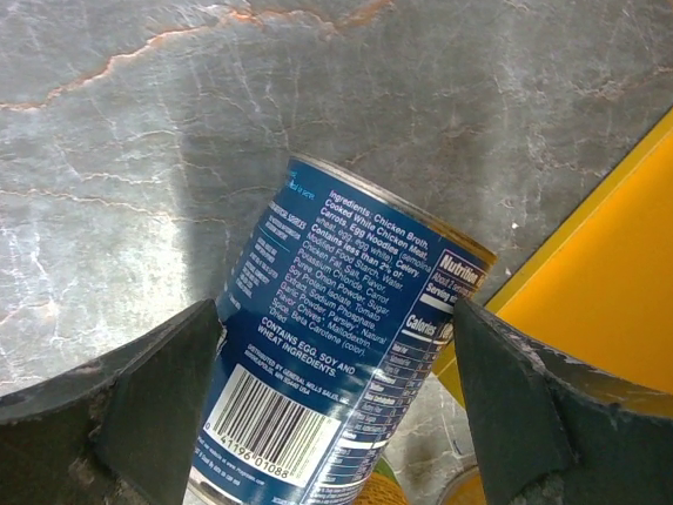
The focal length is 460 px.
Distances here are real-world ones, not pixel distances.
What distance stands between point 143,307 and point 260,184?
0.247ft

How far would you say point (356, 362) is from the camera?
13.2cm

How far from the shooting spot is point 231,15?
0.610 feet

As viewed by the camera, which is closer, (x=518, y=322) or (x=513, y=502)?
(x=513, y=502)

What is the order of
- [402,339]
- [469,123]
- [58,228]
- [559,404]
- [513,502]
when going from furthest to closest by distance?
[469,123] > [58,228] > [402,339] > [513,502] > [559,404]

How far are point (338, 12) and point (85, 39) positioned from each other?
0.337 ft

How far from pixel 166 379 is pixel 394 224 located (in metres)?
0.070

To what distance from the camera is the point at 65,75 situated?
0.179 meters

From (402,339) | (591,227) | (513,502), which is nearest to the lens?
(513,502)

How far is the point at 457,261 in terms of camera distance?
13.5 centimetres

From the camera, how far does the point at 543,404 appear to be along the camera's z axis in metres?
0.078

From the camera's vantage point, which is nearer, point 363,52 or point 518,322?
point 363,52

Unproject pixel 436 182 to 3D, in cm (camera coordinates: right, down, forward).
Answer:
(4.8, -3.3, 21.8)

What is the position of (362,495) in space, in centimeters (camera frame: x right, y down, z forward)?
(1.1, 10.6, 20.0)

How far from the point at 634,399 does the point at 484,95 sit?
0.178 metres

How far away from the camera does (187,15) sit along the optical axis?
0.183 m

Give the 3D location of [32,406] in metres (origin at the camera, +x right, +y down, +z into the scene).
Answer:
(-0.046, 0.023, 0.069)

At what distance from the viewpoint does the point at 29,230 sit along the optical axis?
18.9 centimetres

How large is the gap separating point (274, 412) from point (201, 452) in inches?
1.06

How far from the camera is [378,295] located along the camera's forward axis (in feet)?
0.427

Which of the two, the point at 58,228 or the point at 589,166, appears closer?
the point at 58,228

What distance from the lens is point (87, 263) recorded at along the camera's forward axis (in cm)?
19.6
